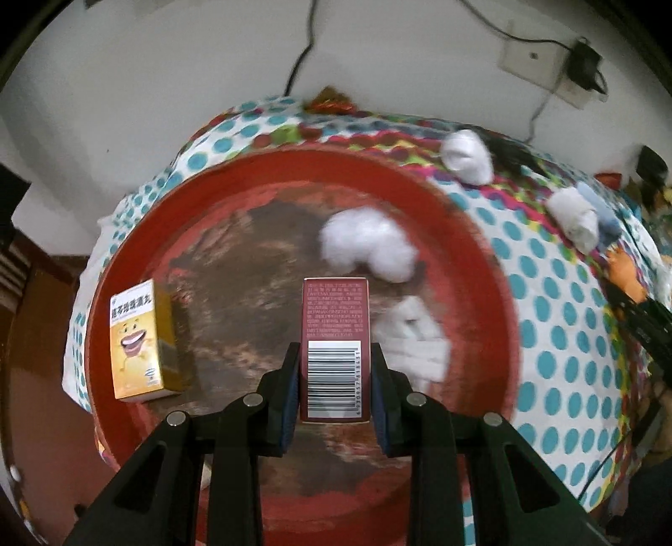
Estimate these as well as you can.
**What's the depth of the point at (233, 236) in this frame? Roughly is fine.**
21 centimetres or so.

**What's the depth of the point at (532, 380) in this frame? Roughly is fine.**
15 centimetres or so.

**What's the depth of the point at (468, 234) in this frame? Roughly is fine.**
17 centimetres or so.

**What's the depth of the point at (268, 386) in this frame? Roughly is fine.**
9 centimetres or so.

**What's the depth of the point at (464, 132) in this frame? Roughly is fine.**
21 centimetres or so.

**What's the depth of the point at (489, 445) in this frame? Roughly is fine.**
5 centimetres or so.

